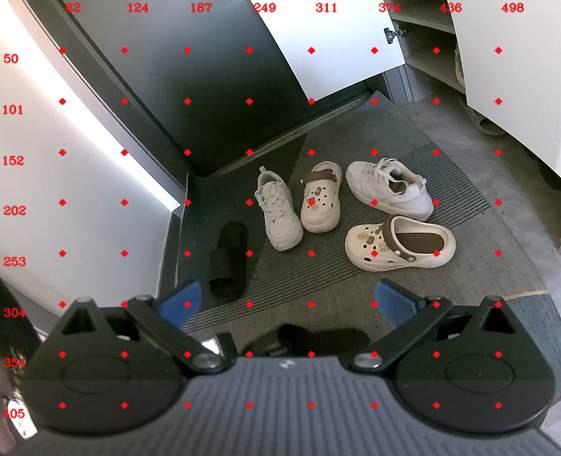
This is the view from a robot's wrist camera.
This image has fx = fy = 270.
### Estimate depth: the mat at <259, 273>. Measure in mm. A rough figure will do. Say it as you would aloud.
Seven hundred seventy millimetres

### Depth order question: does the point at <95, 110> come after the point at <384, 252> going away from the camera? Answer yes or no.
Yes

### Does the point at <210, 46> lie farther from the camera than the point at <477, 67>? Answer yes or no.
Yes

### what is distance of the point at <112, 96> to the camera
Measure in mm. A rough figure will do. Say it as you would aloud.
Eight hundred four millimetres

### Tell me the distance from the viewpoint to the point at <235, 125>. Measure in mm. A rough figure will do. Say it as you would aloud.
One thousand ninety-three millimetres

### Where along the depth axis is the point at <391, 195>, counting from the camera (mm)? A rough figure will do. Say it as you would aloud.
Five hundred ninety-nine millimetres

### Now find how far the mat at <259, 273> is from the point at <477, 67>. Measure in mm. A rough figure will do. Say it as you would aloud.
Seven hundred sixty-three millimetres

